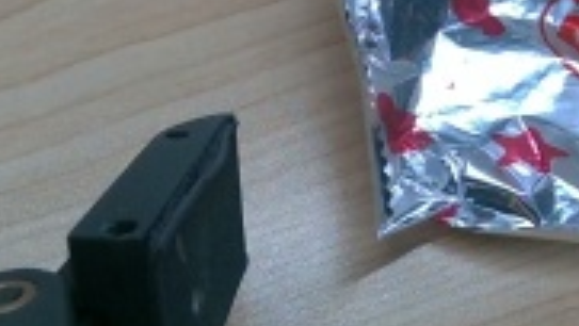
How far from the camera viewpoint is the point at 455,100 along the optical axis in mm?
139

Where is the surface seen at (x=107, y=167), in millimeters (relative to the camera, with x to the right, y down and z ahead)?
(-32, 1, 131)

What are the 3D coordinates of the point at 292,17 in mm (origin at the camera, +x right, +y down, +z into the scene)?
(1, -31, 151)

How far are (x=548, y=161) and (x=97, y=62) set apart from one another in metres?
0.09

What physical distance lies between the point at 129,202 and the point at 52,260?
4.9cm

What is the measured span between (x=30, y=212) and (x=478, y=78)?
0.09 meters

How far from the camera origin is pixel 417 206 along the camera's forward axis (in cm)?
12.4

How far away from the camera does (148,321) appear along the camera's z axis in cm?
7.4

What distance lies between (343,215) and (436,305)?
0.02 m

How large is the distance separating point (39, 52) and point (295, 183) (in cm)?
5.5

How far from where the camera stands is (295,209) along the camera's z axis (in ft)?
0.43

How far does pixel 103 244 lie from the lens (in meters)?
0.07

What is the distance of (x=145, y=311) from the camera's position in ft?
0.24

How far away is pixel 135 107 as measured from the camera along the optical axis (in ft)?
0.45

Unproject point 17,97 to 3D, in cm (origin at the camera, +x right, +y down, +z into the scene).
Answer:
(-4.9, -1.2, 13.6)

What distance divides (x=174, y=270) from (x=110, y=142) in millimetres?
62

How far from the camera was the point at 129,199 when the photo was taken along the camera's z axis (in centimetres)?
8.0

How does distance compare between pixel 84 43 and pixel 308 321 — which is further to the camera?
pixel 84 43

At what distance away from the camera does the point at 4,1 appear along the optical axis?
0.14 meters
